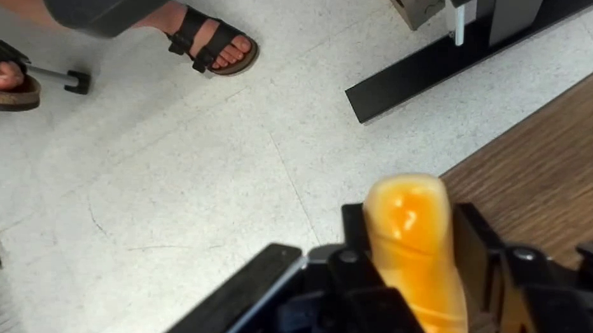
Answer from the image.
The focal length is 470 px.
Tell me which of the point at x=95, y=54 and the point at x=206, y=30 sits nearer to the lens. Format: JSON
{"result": "point at x=206, y=30"}
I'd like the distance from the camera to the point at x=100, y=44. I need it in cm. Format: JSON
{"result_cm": 115.4}
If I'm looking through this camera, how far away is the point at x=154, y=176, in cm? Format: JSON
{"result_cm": 107.7}
